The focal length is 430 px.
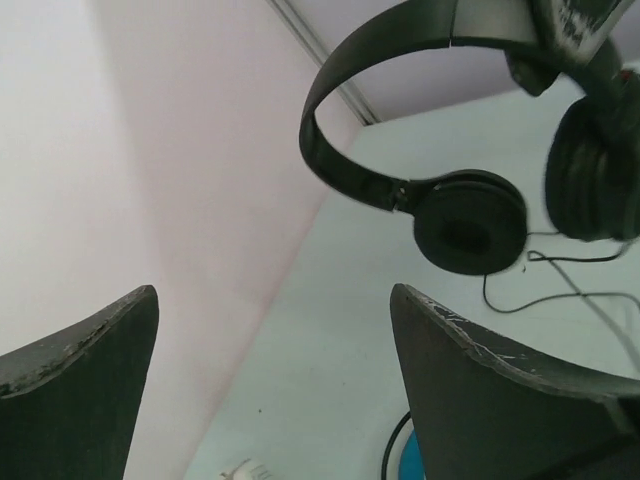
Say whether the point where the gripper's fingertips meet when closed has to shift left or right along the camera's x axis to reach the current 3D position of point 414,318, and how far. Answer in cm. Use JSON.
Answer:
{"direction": "right", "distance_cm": 4.2}

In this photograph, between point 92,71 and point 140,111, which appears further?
point 140,111

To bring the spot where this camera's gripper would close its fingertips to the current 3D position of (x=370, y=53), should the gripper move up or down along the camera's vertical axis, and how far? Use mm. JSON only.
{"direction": "up", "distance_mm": 92}

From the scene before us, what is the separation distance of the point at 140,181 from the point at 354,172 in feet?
1.67

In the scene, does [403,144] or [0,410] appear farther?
[403,144]

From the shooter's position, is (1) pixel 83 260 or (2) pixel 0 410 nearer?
(2) pixel 0 410

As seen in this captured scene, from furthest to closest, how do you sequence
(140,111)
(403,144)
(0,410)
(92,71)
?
(403,144) → (140,111) → (92,71) → (0,410)

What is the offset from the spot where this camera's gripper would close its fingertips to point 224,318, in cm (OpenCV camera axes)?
(-16.4, 12.8, 64.1)

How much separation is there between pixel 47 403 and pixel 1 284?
0.61 metres

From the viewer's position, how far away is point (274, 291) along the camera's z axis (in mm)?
871

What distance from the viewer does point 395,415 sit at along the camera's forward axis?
1.852 feet

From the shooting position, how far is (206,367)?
763mm

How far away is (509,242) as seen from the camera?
10.21 inches

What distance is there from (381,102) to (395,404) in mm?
691

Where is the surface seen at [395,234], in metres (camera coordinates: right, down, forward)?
(0.128, -0.010, 0.761)

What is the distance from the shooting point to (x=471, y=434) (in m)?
0.09

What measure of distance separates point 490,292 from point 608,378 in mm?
545

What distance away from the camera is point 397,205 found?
0.29 meters

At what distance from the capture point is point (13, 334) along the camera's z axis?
0.55 m

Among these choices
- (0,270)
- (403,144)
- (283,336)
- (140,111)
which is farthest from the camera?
(403,144)

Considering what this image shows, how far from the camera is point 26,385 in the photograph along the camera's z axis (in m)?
0.07

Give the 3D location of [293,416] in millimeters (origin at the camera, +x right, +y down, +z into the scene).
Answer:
(-42, 272, 660)

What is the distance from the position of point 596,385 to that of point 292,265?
828mm

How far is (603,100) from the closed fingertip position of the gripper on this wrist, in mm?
146

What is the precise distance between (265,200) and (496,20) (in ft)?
2.37

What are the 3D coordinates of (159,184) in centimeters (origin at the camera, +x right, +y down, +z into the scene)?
(-27.1, -9.3, 70.1)

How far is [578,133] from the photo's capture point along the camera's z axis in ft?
0.65
